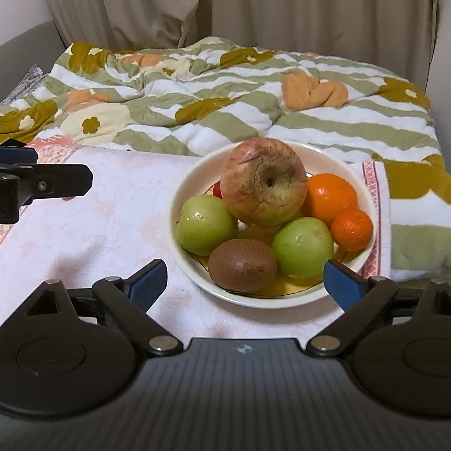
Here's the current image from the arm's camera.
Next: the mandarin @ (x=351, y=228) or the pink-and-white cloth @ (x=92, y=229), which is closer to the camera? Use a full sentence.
The nearer to the camera, of the mandarin @ (x=351, y=228) and the pink-and-white cloth @ (x=92, y=229), is the mandarin.
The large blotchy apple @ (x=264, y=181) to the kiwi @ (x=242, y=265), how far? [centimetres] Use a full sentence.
The direct distance between the large blotchy apple @ (x=264, y=181) and the kiwi @ (x=242, y=265) works out to 6.3 centimetres.
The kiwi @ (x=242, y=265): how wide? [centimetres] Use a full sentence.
The real-world width of the kiwi @ (x=242, y=265) is close to 5.4 centimetres.
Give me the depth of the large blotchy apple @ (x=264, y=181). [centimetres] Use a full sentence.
The depth of the large blotchy apple @ (x=264, y=181) is 20.4 centimetres.
